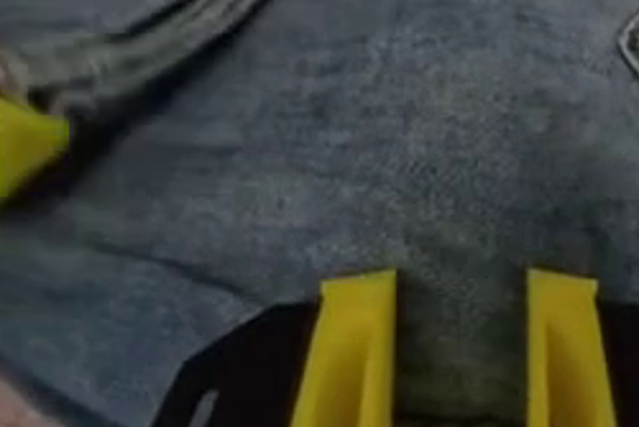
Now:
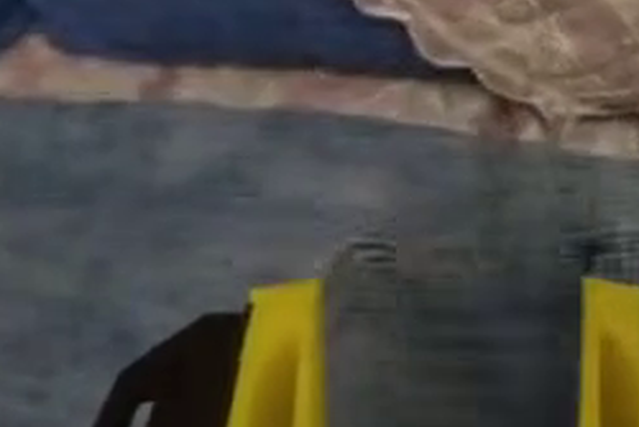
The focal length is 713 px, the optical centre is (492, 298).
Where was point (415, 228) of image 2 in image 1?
out of view
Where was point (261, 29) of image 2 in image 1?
out of view
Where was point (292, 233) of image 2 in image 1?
out of view
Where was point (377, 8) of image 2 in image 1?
out of view
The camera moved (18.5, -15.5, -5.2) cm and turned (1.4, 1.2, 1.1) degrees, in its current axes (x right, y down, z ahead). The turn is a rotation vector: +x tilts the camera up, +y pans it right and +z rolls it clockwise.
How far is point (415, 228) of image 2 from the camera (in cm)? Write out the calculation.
In image 1: out of view, so can't triangulate
Depth ≈ 43.1 cm
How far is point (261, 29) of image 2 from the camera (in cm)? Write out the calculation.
In image 1: out of view, so can't triangulate
Depth ≈ 44.8 cm
